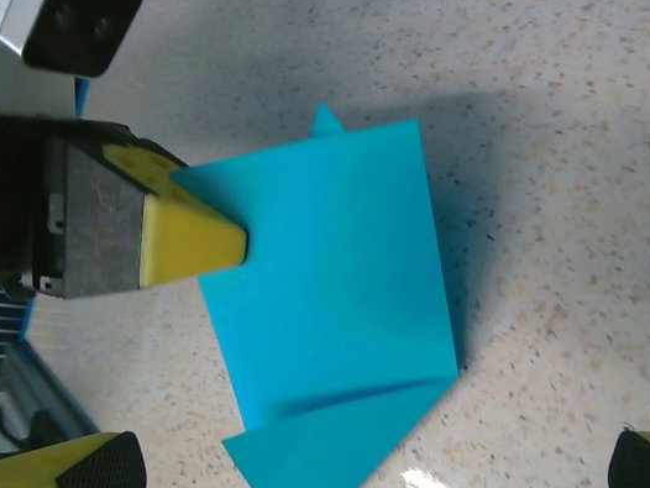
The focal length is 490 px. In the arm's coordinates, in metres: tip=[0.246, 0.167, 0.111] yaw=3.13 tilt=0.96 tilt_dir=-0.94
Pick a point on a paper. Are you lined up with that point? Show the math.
Paper: pixel (330, 320)
Going straight down, the gripper lands at: (566, 430)
Offset right in the picture ~ -0.071 m
Offset up in the picture ~ 0.041 m
Picture right, in the arm's axes = (cos(yaw), sin(yaw)) = (cos(3.13), sin(3.13)) = (-1.000, 0.012)
Picture up, in the arm's axes = (-sin(yaw), cos(yaw)) = (-0.012, -1.000)
Move = offset right * picture right + offset up * picture up = -0.071 * (-1.000, 0.012) + 0.041 * (-0.012, -1.000) = (0.071, -0.042) m
New position = tip + move = (0.246, 0.167) + (0.071, -0.042) = (0.317, 0.125) m
Distance to move = sqrt(0.071**2 + (-0.042)**2) = 0.082 m
Lined up (within 0.02 m)? 0.082 >= 0.02, so no
